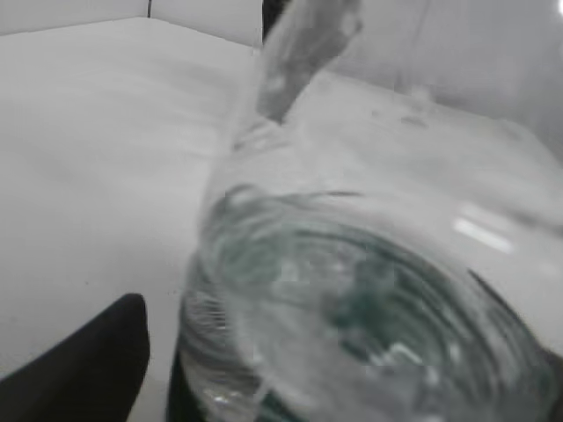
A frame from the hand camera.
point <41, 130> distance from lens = 10.5 inches
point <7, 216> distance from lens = 7.5 inches
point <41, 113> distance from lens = 11.4 inches
